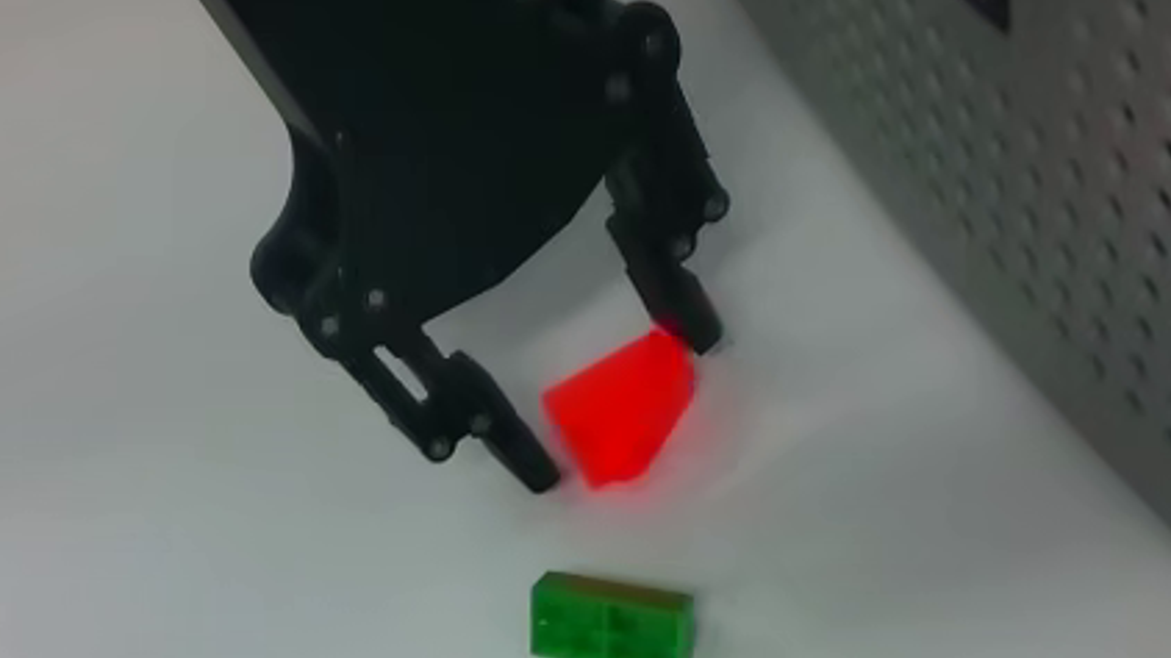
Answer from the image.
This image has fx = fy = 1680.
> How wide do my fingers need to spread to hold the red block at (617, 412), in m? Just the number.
0.033
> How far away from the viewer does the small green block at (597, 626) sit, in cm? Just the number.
33.5
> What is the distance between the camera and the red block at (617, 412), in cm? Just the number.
35.5
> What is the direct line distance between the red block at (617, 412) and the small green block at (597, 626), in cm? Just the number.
4.9
